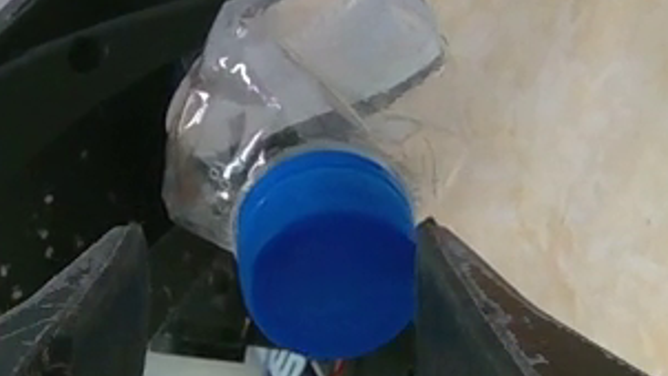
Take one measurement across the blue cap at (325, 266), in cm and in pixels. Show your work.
Actual size ≈ 3.3 cm
Edges: (325, 151), (325, 357)
Size in pixels = 357 - 151 = 206 px
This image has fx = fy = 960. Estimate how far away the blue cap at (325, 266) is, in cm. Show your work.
Distance = focal length * actual size / size in pixels = 960 * 3.3 / 206 = 15.4 cm
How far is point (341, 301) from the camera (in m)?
0.152
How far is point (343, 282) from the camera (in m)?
0.151
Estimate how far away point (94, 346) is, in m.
0.101
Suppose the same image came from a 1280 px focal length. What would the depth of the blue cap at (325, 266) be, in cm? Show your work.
Distance = focal length * actual size / size in pixels = 1280 * 3.3 / 206 = 20.5 cm
